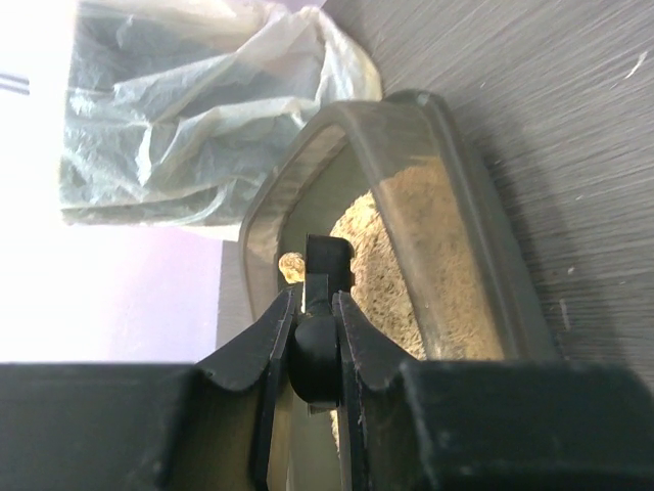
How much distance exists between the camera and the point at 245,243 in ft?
1.27

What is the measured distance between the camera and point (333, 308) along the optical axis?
12.3 centimetres

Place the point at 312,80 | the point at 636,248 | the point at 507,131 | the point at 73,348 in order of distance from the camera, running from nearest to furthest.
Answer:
the point at 636,248
the point at 507,131
the point at 312,80
the point at 73,348

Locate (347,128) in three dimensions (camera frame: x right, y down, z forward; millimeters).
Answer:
(16, -72, 238)

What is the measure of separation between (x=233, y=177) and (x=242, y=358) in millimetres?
344

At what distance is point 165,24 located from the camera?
1.158 feet

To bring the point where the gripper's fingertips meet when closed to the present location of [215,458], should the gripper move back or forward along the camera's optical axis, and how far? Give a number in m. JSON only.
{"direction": "back", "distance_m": 0.104}

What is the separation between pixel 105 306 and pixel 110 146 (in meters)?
0.56

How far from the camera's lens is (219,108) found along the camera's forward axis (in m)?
0.36

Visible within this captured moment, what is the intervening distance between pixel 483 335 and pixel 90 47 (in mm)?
359

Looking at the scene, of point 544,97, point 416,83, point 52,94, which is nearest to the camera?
point 544,97

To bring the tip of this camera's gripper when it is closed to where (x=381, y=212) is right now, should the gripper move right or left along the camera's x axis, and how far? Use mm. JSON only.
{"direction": "right", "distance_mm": 34}

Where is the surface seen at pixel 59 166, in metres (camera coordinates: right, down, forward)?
(-0.220, -0.070, 0.334)

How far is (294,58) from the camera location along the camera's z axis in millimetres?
411

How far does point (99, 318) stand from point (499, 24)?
0.81 m

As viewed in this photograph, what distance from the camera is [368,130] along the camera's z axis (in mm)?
230

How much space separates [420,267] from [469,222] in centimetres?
3.9

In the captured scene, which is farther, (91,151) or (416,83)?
(416,83)

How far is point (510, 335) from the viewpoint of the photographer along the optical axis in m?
0.18

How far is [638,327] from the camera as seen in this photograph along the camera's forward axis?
19.5 cm

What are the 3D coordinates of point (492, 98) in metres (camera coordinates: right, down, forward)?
(0.123, -0.109, 0.288)

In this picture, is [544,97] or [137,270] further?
[137,270]

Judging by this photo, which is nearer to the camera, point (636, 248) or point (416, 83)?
point (636, 248)

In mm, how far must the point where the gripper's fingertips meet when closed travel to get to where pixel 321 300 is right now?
23

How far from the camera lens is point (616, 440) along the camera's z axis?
0.03 metres

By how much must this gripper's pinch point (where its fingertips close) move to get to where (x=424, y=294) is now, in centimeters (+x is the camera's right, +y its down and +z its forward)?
(5.2, 0.3, 4.4)

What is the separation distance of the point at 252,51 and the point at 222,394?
0.40 metres
